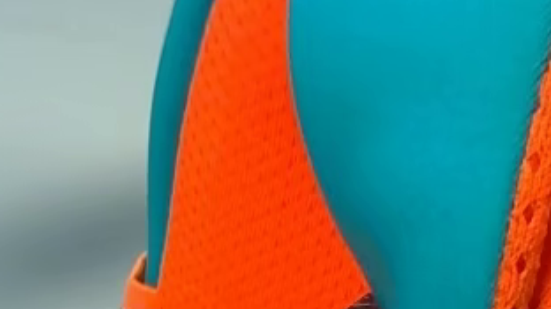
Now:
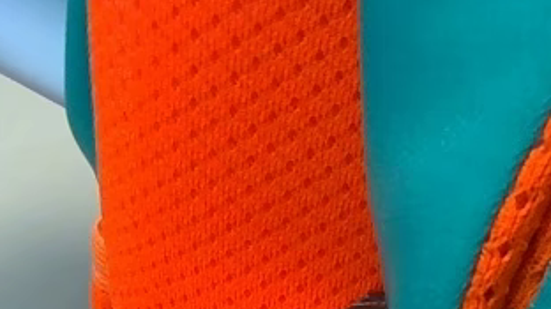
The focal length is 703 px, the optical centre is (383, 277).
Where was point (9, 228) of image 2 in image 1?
out of view
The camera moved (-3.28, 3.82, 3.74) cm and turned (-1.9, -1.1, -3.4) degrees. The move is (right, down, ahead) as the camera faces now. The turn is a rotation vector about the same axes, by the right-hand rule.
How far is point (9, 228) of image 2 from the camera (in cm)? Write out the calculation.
Same point in image 1: out of view, so can't triangulate
Estimated depth: about 32.7 cm
